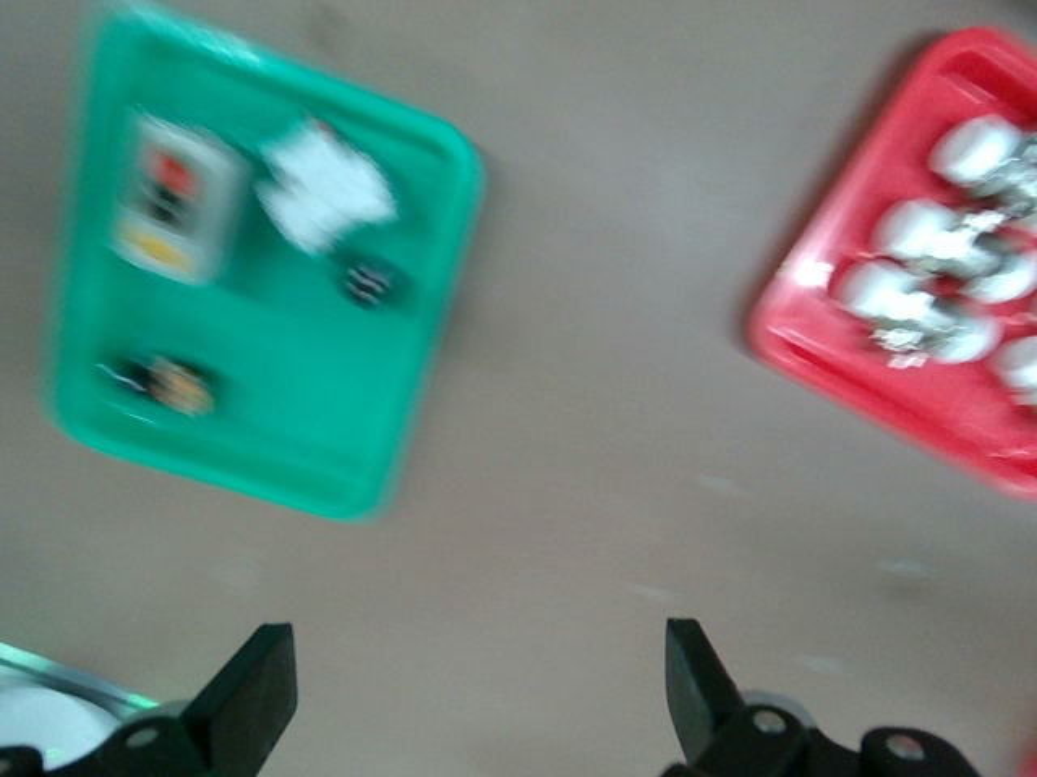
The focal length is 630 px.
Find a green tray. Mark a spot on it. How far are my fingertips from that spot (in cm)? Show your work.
Where the fingertips would meet: at (484, 632), depth ≈ 16.4 cm
Green tray: at (321, 373), depth ≈ 52.0 cm
Ahead = object depth - fingertip depth = 52.0 - 16.4 = 35.6 cm
Right of the fingertips ≈ -15.7 cm
Down from the fingertips ≈ -8.1 cm
Total distance = sqrt(ahead^2 + right^2 + down^2) = sqrt(35.6^2 + (-15.7)^2 + (-8.1)^2) = 39.7 cm
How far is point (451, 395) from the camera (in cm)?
52.9
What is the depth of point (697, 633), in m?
0.14
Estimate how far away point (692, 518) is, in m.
0.57
